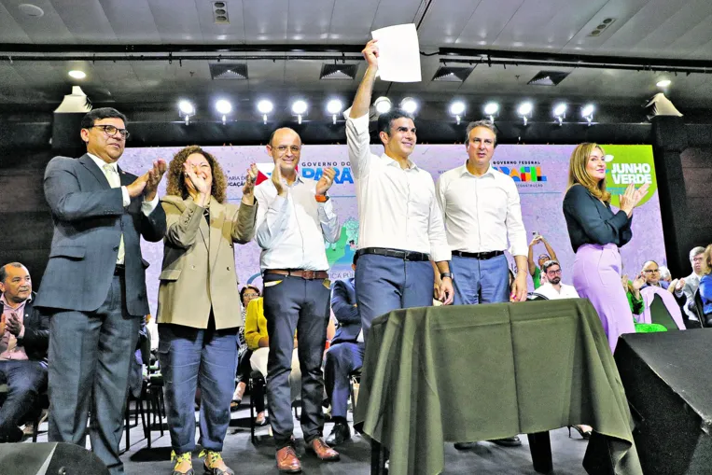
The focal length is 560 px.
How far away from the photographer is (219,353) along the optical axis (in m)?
2.55

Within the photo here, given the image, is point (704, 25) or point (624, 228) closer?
point (624, 228)

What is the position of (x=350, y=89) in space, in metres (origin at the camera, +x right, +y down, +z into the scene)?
(-0.08, -2.11, 7.95)

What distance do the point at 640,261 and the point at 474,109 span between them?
322 cm

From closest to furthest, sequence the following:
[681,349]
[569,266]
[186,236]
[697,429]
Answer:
[697,429]
[681,349]
[186,236]
[569,266]

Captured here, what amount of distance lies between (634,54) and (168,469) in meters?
7.37

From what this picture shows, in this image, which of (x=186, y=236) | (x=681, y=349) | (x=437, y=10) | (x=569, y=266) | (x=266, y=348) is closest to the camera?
(x=681, y=349)

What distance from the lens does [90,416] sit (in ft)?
7.54

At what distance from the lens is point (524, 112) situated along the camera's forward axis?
26.3ft

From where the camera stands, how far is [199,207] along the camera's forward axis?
2.53m

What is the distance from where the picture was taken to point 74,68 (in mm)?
6882

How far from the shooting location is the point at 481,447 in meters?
2.86

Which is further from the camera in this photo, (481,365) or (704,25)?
(704,25)

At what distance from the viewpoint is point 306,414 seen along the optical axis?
275cm

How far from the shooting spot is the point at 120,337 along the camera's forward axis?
234 cm

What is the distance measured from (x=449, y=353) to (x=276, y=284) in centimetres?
126

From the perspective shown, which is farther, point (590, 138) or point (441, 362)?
point (590, 138)

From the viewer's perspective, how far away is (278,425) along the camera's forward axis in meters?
2.56

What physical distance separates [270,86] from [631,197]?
5787 mm

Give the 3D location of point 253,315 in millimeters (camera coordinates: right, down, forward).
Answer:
(-841, 642, 4583)

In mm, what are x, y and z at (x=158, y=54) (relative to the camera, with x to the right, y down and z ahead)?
(-2361, -2182, 6678)

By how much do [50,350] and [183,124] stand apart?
5.38m

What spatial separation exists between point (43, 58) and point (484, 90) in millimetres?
5732
